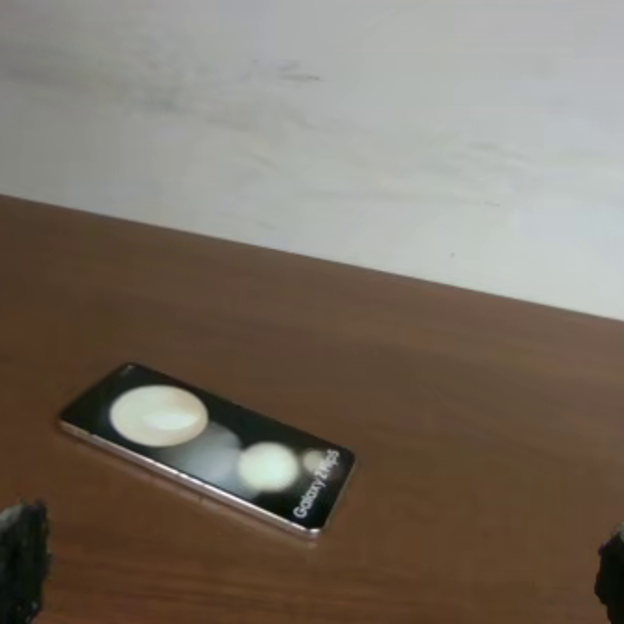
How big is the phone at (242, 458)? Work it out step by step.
Actual size ≈ 16.5 cm
Endpoints: (85, 394), (338, 498)
Size in pixels = sqrt((338 - 85)^2 + (498 - 394)^2) = 274 px
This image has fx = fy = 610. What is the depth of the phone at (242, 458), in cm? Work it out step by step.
Distance = focal length * actual size / size in pixels = 610 * 16.5 / 274 = 36.7 cm
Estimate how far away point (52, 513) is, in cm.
29.0
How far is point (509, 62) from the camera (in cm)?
53.3
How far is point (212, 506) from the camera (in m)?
0.32
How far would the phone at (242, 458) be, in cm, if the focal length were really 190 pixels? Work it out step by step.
Distance = focal length * actual size / size in pixels = 190 * 16.5 / 274 = 11.4 cm
